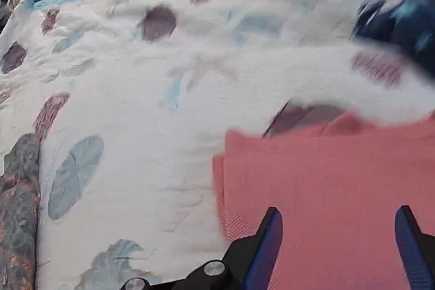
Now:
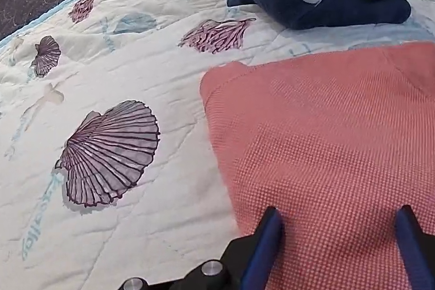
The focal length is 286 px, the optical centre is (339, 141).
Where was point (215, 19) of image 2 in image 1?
[366, 54]
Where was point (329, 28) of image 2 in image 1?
out of view
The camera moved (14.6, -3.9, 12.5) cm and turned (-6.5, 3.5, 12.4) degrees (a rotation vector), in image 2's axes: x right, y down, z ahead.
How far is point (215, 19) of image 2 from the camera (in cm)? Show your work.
In image 1: (366, 54)
Lens distortion: too large to triangulate
Depth ≈ 32.3 cm
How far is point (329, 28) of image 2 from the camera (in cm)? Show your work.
In image 1: out of view, so can't triangulate
Depth ≈ 31.2 cm
